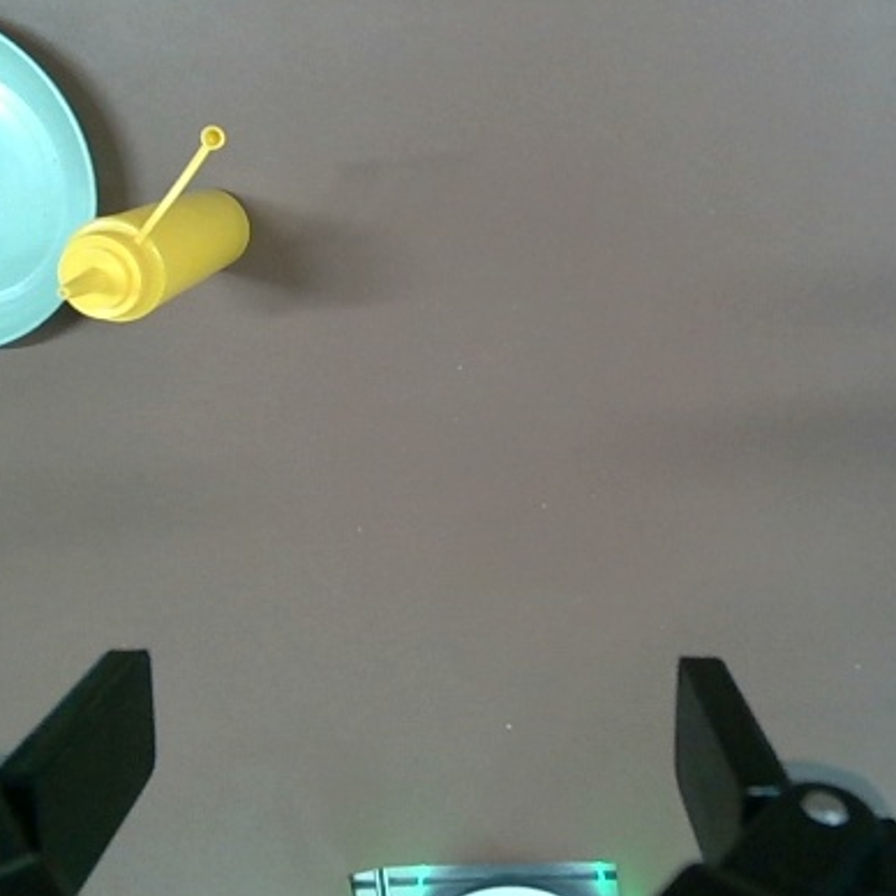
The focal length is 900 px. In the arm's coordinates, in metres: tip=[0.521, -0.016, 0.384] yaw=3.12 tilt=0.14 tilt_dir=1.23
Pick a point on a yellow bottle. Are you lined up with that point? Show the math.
Yellow bottle: pixel (144, 255)
Where the gripper would land: (483, 294)
Gap right in the image ~ -0.146 m
Gap up in the image ~ 0.044 m
Image right, in the arm's axes = (cos(yaw), sin(yaw)) = (cos(3.12), sin(3.12)) = (-1.000, 0.022)
Image up, in the arm's axes = (-sin(yaw), cos(yaw)) = (-0.022, -1.000)
Move = gap right * image right + gap up * image up = -0.146 * (-1.000, 0.022) + 0.044 * (-0.022, -1.000) = (0.145, -0.047) m
New position = tip + move = (0.521, -0.016) + (0.145, -0.047) = (0.666, -0.063) m
Length of the move = sqrt(0.145**2 + (-0.047)**2) = 0.152 m
Lined up (within 0.02 m)? 0.152 >= 0.02, so no
